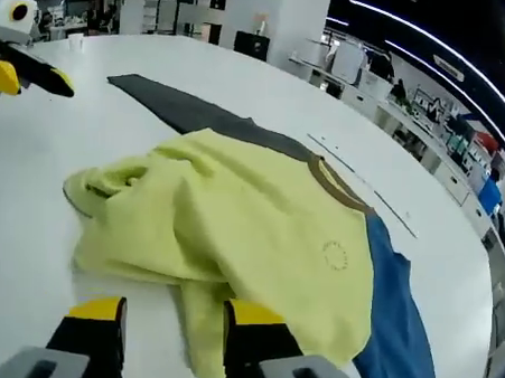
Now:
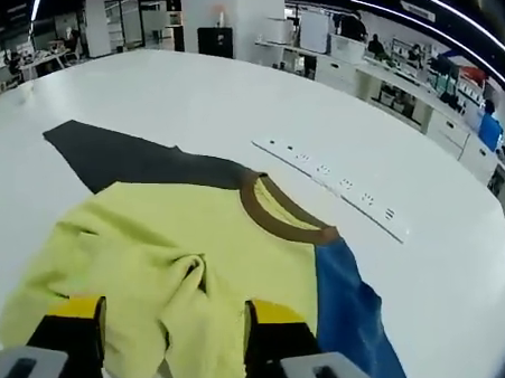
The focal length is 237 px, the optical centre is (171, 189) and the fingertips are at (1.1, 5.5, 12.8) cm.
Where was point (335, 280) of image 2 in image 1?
[378, 242]
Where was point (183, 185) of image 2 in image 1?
[263, 147]
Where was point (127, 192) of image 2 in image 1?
[218, 139]
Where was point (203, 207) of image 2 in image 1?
[283, 167]
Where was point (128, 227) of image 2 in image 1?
[228, 164]
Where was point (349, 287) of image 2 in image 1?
[387, 251]
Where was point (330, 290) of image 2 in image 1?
[377, 247]
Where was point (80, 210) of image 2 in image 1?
[181, 142]
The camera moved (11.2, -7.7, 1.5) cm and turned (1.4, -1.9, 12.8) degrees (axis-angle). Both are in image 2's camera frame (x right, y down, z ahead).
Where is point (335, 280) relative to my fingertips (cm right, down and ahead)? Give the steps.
In image 1: (378, 242)
Lens distortion: too large to triangulate
Estimated depth ≈ 17.5 cm
Right of the camera ≈ 15.8 cm
Down from the camera ≈ 8.7 cm
From the fingertips = (right, down, depth) - fingertips = (15.8, 8.7, 17.5) - (1.1, 5.5, 12.8) = (14.7, 3.2, 4.7) cm
Between the fingers? no
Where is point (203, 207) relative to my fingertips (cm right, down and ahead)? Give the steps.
In image 1: (283, 167)
Lens distortion: too large to triangulate
Estimated depth ≈ 26.9 cm
Right of the camera = (x - centre x) * depth / focal length = (203 - 171) * 26.9 / 237 = 3.6 cm
Down from the camera = (y - centre y) * depth / focal length = (207 - 189) * 26.9 / 237 = 2.0 cm
From the fingertips = (right, down, depth) - fingertips = (3.6, 2.0, 26.9) - (1.1, 5.5, 12.8) = (2.5, -3.5, 14.1) cm
Between the fingers? no
